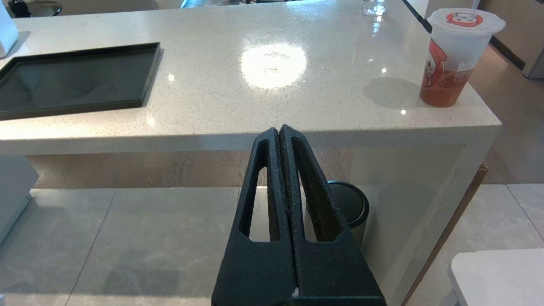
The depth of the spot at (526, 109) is 191.8 centimeters.
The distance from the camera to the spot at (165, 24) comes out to 87.4 centimeters.
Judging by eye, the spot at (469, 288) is 45.0 centimeters from the camera.
